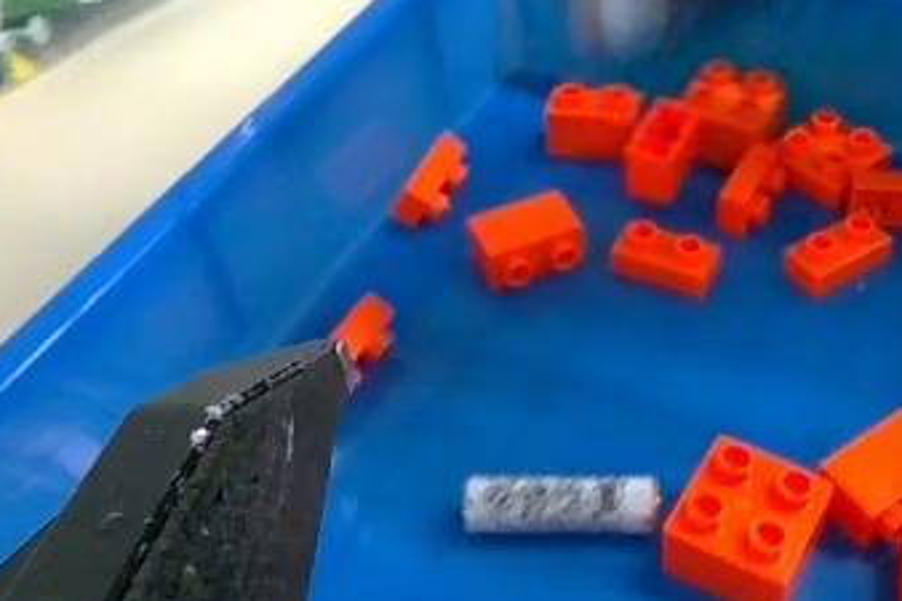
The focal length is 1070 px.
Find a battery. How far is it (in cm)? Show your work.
Location: (503, 503)
Edge pixels: (465, 504), (660, 504)
Size in pixels = 660 - 465 = 195 px
True size: about 4.6 cm
Distance from the camera = focal length * true size / size in pixels = 1070 * 4.6 / 195 = 25.2 cm
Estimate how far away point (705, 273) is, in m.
0.308
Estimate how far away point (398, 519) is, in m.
0.259
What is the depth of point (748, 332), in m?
0.301
